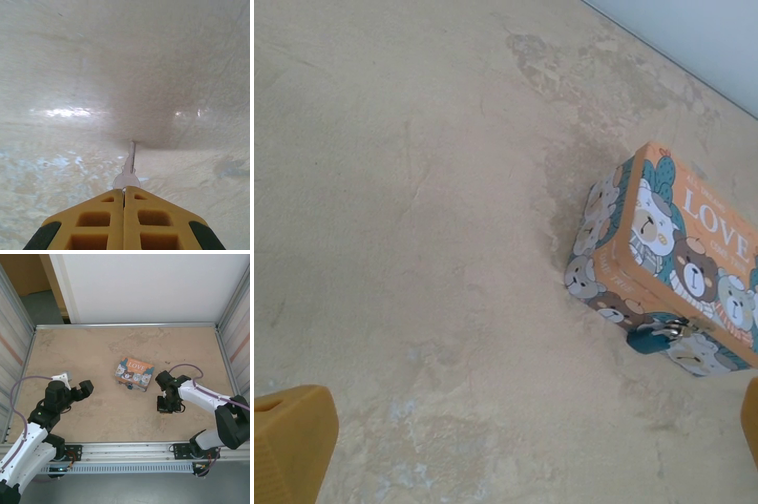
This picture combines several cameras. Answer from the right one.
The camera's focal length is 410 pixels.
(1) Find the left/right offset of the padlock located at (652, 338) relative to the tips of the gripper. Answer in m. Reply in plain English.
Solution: The lateral shift required before the jaws line up with the padlock located at (652, 338) is 0.093 meters right.
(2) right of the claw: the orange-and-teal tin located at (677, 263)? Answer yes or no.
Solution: Yes
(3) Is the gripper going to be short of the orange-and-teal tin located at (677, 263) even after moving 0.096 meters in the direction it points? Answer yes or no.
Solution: Yes
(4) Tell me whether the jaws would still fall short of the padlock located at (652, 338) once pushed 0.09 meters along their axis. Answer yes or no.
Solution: Yes
